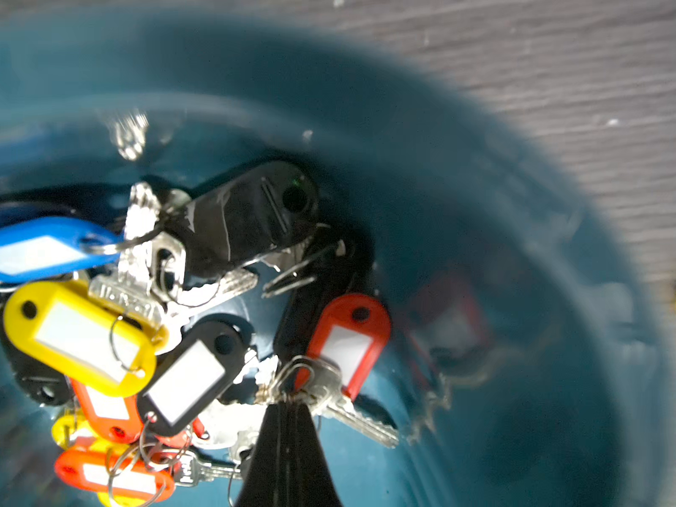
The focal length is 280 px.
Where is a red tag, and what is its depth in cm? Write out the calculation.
Location: (352, 333)
Edges: (318, 324), (377, 357)
Apparent span = sqrt((377 - 318)^2 + (357 - 324)^2) = 68 px
Actual span ≈ 2.2 cm
Distance from the camera = focal length * actual span / apparent span = 280 * 2.2 / 68 = 9.1 cm
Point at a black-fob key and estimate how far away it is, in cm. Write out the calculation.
Location: (200, 368)
Edges: (166, 355), (213, 399)
Apparent span = sqrt((213 - 166)^2 + (399 - 355)^2) = 64 px
Actual span ≈ 2.2 cm
Distance from the camera = focal length * actual span / apparent span = 280 * 2.2 / 64 = 9.6 cm
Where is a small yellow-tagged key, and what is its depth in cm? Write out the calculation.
Location: (59, 328)
Edges: (61, 372), (97, 305)
Apparent span = sqrt((97 - 61)^2 + (372 - 305)^2) = 76 px
Actual span ≈ 2.4 cm
Distance from the camera = focal length * actual span / apparent span = 280 * 2.4 / 76 = 8.8 cm
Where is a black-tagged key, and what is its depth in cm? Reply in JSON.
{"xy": [42, 382], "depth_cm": 10.4}
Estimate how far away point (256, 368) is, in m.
0.104
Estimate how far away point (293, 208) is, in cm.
7.6
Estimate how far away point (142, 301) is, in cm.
9.1
